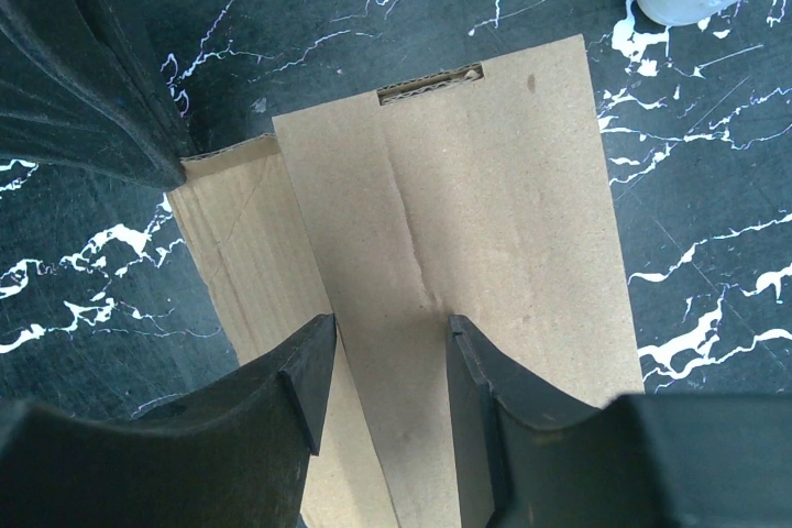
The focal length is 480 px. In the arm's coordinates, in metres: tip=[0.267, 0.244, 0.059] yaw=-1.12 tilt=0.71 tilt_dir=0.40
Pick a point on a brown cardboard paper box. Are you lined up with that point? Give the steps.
Brown cardboard paper box: at (439, 178)
Where the gripper would land if lowered vertically: (387, 325)
Error right in the picture ≈ 0.016 m
Error up in the picture ≈ 0.044 m
Picture right, in the arm's axes = (cos(yaw), sin(yaw)) = (cos(-1.12), sin(-1.12)) = (0.436, -0.900)
Picture up, in the arm's axes = (-sin(yaw), cos(yaw)) = (0.900, 0.436)
Move = error right * picture right + error up * picture up = 0.016 * (0.436, -0.900) + 0.044 * (0.900, 0.436) = (0.047, 0.005) m
Target = tip + move = (0.267, 0.244) + (0.047, 0.005) = (0.314, 0.249) m
Distance to move = sqrt(0.047^2 + 0.005^2) = 0.047 m
Lined up (within 0.02 m)? 0.047 >= 0.02, so no
